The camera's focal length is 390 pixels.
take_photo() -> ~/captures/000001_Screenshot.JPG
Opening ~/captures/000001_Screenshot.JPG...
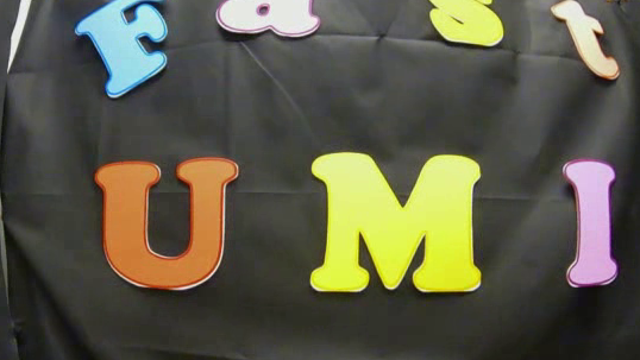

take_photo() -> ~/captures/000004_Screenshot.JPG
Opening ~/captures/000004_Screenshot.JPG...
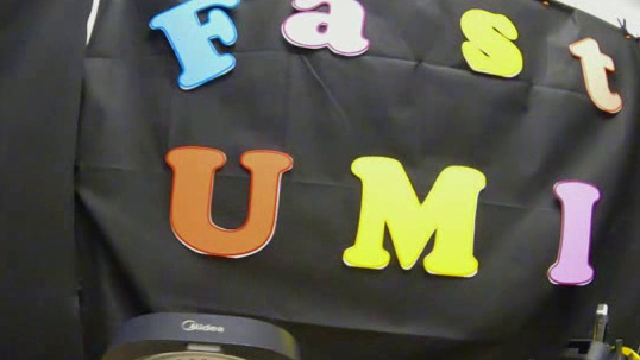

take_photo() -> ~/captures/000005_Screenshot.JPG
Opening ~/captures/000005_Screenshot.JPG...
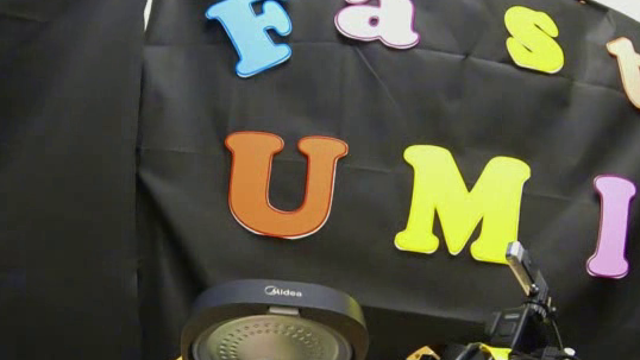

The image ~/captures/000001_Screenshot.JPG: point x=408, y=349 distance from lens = 64.3 centimeters
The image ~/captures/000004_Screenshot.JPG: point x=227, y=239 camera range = 86.4 centimeters
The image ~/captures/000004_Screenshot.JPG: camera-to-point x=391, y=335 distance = 82.0 centimeters
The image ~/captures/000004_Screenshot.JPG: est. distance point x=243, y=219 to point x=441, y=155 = 51.5 centimeters
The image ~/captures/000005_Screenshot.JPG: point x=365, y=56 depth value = 95.2 centimeters
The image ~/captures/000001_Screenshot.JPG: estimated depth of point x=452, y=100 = 75.6 centimeters
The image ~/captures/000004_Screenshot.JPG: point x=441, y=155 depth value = 90.0 centimeters
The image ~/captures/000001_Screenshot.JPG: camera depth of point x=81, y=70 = 74.3 centimeters
